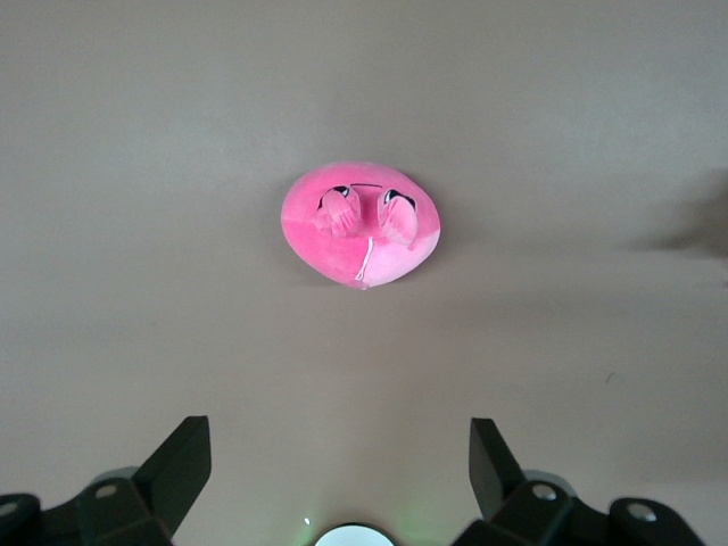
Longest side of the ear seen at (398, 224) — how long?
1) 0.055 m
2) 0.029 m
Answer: 1
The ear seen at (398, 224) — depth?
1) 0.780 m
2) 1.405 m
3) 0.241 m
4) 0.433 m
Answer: 4
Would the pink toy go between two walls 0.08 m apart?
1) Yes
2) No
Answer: 2
